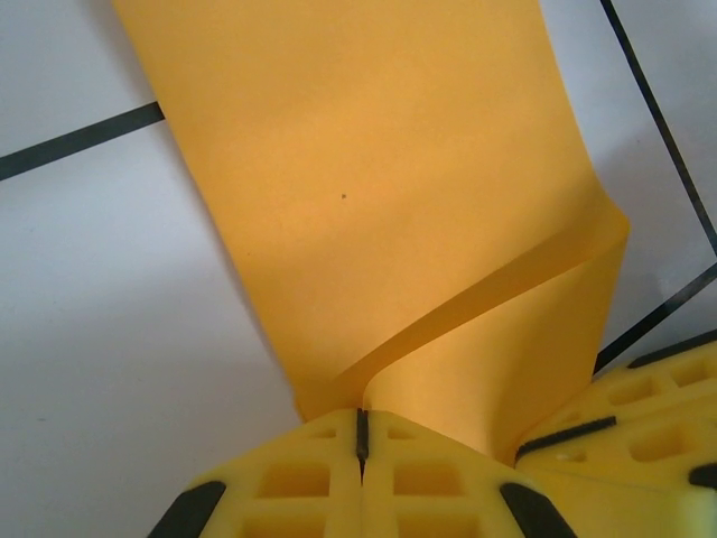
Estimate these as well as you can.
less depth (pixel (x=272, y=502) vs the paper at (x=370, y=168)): pixel (x=272, y=502)
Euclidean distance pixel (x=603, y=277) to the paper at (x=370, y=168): 6.8 centimetres
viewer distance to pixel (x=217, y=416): 8.8 centimetres
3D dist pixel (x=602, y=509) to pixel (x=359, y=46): 10.4 centimetres
